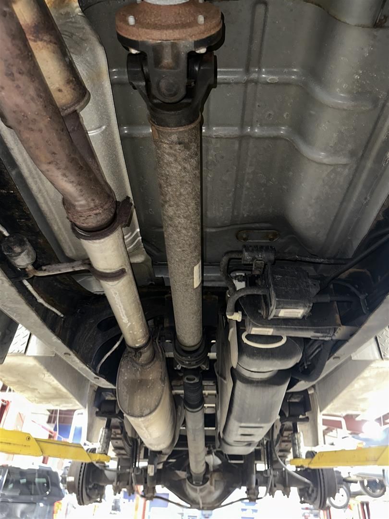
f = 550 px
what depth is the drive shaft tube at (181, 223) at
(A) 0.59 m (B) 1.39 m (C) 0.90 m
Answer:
(B) 1.39 m
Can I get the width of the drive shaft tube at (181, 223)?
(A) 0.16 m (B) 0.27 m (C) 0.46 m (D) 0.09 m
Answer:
(D) 0.09 m
